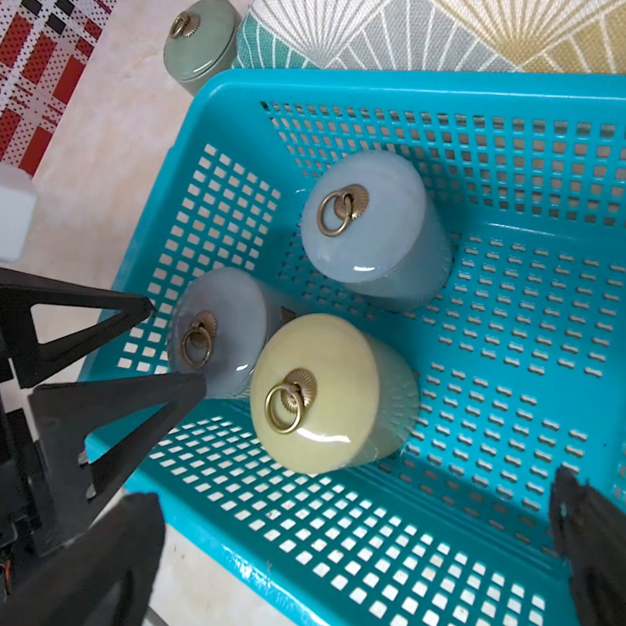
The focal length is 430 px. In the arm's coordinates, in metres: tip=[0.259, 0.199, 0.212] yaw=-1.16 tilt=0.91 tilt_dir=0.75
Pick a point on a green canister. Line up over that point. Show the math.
Green canister: at (200, 46)
Where the gripper would land: (482, 486)
Error right in the picture ~ -0.186 m
Error up in the picture ~ 0.321 m
Picture right, in the arm's axes = (cos(yaw), sin(yaw)) = (cos(-1.16), sin(-1.16)) = (0.399, -0.917)
Picture up, in the arm's axes = (-sin(yaw), cos(yaw)) = (0.917, 0.399)
Move = error right * picture right + error up * picture up = -0.186 * (0.399, -0.917) + 0.321 * (0.917, 0.399) = (0.220, 0.299) m
New position = tip + move = (0.259, 0.199) + (0.220, 0.299) = (0.479, 0.498) m
Distance to move = sqrt(0.220**2 + 0.299**2) = 0.371 m
Lined up to begin with (within 0.02 m)? 0.371 >= 0.02, so no
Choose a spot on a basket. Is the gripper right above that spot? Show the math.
Basket: at (610, 347)
Where the gripper would land: (482, 486)
Error right in the picture ~ 0.085 m
Error up in the picture ~ 0.074 m
Picture right, in the arm's axes = (cos(yaw), sin(yaw)) = (cos(-1.16), sin(-1.16)) = (0.399, -0.917)
Picture up, in the arm's axes = (-sin(yaw), cos(yaw)) = (0.917, 0.399)
Move = error right * picture right + error up * picture up = 0.085 * (0.399, -0.917) + 0.074 * (0.917, 0.399) = (0.102, -0.048) m
New position = tip + move = (0.259, 0.199) + (0.102, -0.048) = (0.361, 0.151) m
Distance to move = sqrt(0.102**2 + (-0.048)**2) = 0.113 m
Lined up (within 0.02 m)? 0.113 >= 0.02, so no
